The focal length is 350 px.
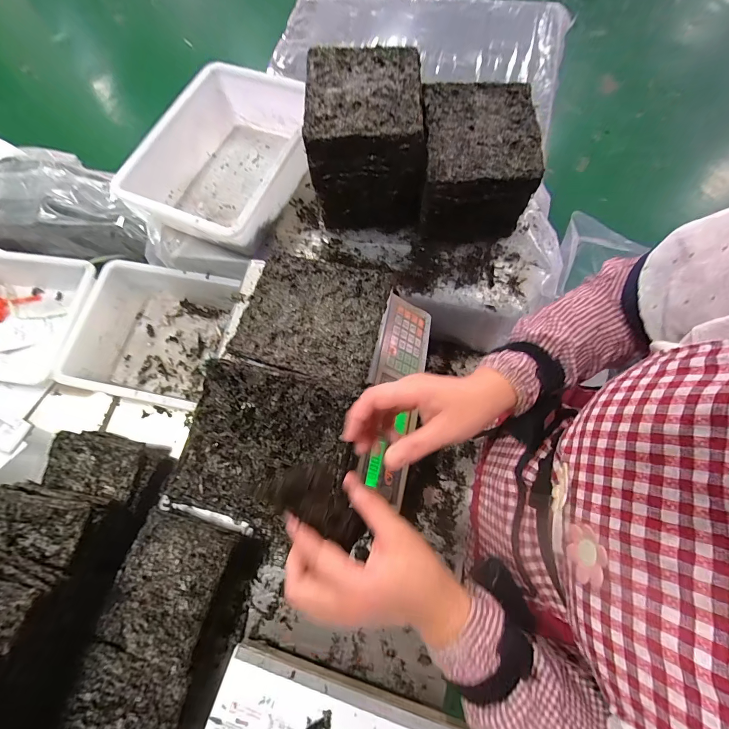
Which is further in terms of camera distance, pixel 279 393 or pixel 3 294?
pixel 3 294

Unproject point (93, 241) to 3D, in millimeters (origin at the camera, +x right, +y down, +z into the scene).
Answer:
(-625, -283, 810)

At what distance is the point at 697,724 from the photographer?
0.604ft

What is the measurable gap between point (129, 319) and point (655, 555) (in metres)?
0.950

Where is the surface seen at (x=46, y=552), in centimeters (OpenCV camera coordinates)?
(-50.8, 30.1, 56.2)

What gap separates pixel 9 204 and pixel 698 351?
47.46 inches

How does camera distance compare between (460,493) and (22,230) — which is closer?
(460,493)

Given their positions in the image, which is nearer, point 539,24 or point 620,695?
point 620,695

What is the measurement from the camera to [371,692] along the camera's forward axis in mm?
568

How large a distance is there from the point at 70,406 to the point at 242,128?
0.721 metres

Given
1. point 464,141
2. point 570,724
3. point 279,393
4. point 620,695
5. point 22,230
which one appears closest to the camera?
point 620,695

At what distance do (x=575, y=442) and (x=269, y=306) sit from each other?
413mm

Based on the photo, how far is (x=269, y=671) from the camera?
56.7cm

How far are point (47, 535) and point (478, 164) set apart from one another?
91.3cm

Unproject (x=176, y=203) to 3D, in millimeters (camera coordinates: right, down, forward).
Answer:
(-390, -333, 729)

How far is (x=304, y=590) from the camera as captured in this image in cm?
26.7

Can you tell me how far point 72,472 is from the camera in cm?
65.7

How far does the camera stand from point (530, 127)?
0.558 m

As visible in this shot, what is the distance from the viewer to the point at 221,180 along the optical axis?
2.438ft

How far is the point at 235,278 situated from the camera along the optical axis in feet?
2.396

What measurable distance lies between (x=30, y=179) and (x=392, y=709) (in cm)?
126.3

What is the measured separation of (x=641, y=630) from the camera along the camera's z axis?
0.701 ft

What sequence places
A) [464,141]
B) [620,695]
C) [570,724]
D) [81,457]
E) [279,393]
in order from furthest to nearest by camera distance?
1. [81,457]
2. [464,141]
3. [279,393]
4. [570,724]
5. [620,695]
